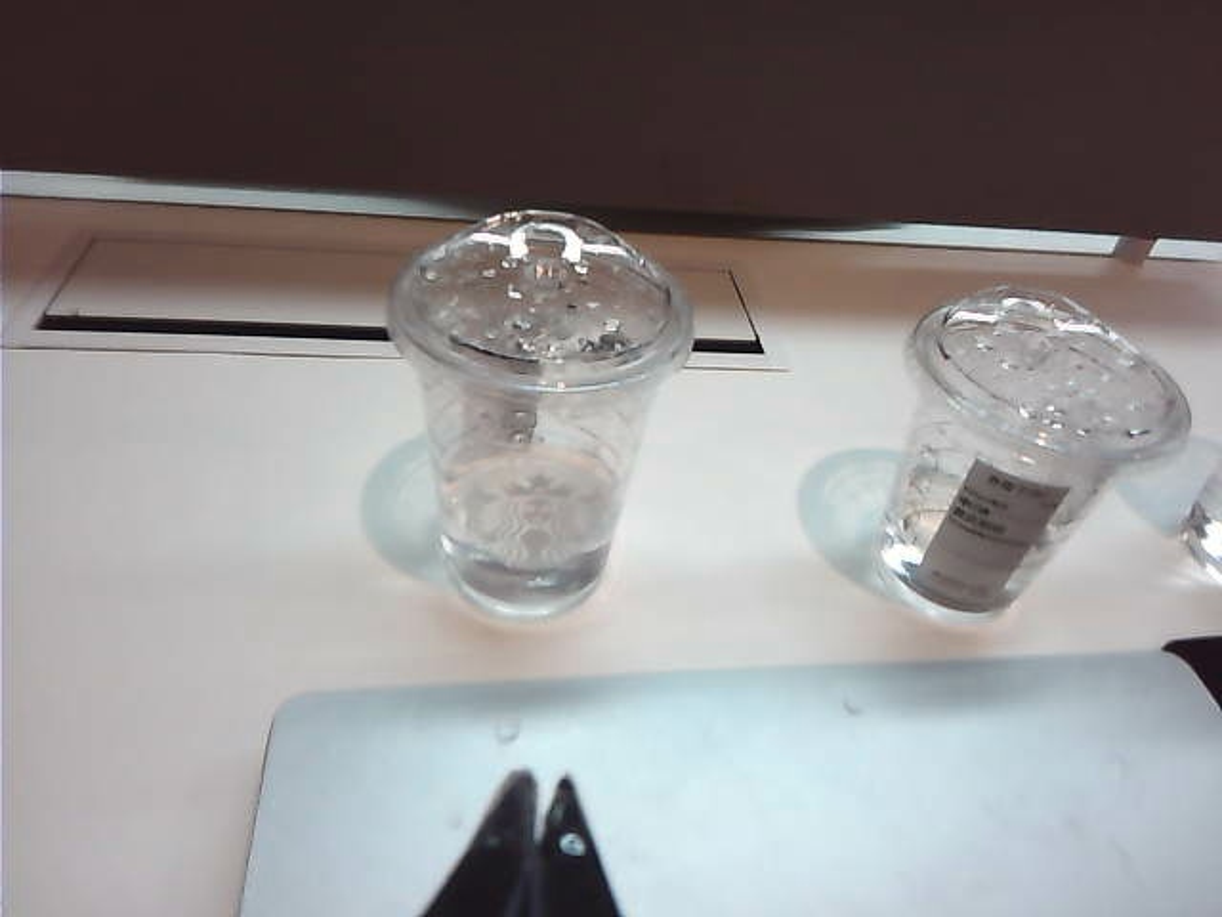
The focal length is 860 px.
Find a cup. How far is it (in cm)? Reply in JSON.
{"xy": [537, 409], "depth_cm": 25.4}
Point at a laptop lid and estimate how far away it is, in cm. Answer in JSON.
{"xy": [764, 784], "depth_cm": 26.9}
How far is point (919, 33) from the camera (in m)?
0.509
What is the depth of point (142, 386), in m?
0.407
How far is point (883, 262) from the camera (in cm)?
59.8
